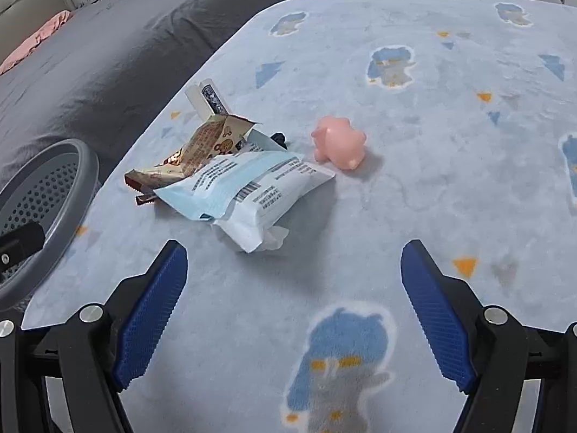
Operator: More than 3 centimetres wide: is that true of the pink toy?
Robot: Yes.
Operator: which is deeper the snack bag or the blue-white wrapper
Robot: The snack bag.
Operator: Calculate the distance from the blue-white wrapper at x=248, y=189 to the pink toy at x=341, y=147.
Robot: Approximately 8.4 centimetres.
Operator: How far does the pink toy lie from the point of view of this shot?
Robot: Approximately 24.3 centimetres.
